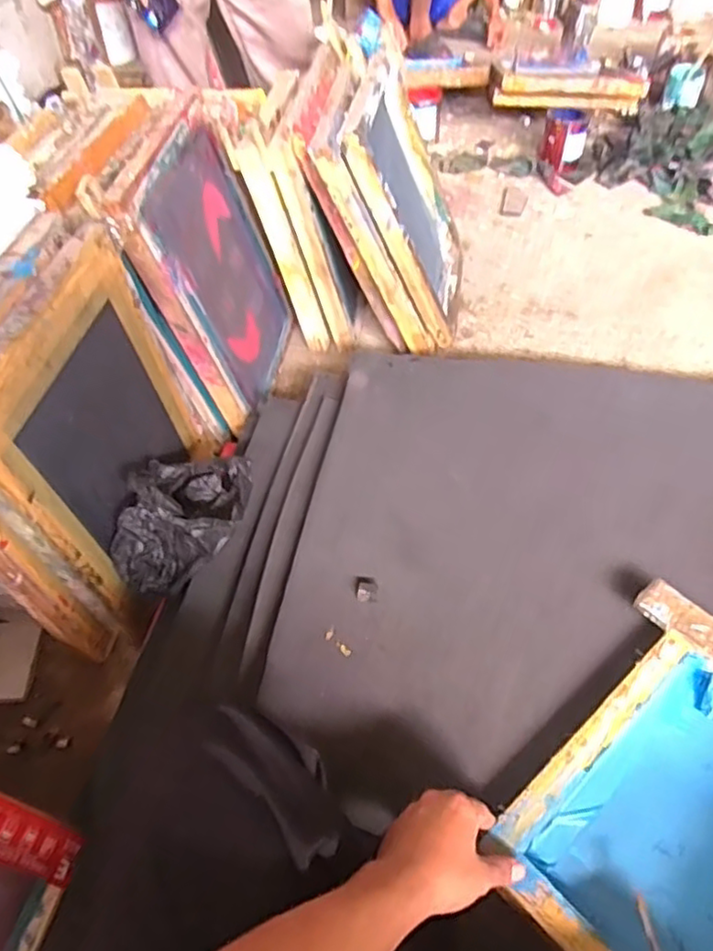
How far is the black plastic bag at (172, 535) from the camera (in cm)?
87.2
